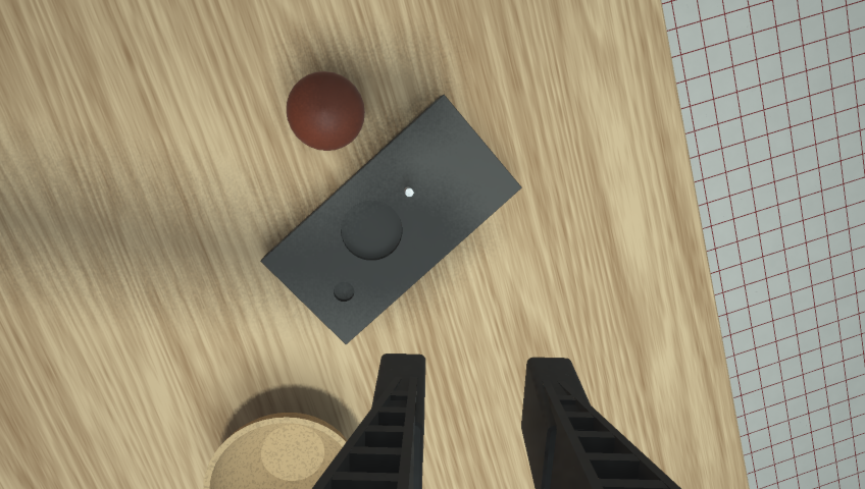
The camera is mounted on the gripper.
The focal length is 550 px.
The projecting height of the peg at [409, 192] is 0.4 inches.
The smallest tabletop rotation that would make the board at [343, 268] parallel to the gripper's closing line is 43 deg.
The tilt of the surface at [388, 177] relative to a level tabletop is 0 deg.
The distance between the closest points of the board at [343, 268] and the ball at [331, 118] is 0.5 inches.
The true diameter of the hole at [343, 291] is 0.5 inches.
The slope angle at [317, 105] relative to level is 10 deg.
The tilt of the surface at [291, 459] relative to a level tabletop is 0 deg.
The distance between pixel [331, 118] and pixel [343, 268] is 3.3 inches.
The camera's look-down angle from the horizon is 77 deg.
